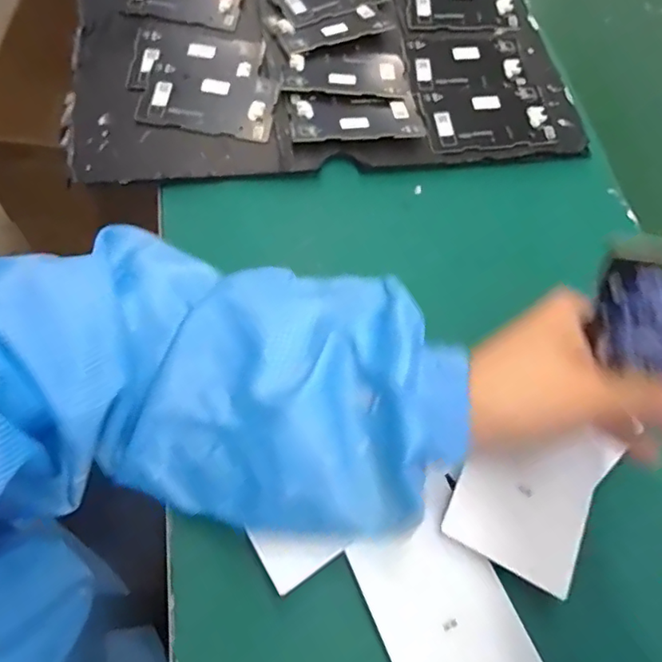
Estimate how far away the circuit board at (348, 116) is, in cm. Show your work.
Endpoints: (288, 120), (422, 120)
Physical size ≈ 10.3 cm
Apparent size = 422 − 288 = 134 px
Focal length ≈ 560 px
Distance from the camera = focal length × physical size ÷ apparent size = 560 × 10.3 ÷ 134 = 43.0 cm
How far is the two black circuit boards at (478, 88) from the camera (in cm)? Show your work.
Endpoints: (417, 95), (542, 95)
Physical size ≈ 10.2 cm
Apparent size = 542 − 417 = 125 px
Distance from the camera = focal length × physical size ÷ apparent size = 560 × 10.2 ÷ 125 = 45.7 cm
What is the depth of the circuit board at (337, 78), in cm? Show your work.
Endpoints: (281, 77), (408, 77)
Physical size ≈ 10.2 cm
Apparent size = 408 − 281 = 127 px
Distance from the camera = focal length × physical size ÷ apparent size = 560 × 10.2 ÷ 127 = 45.0 cm
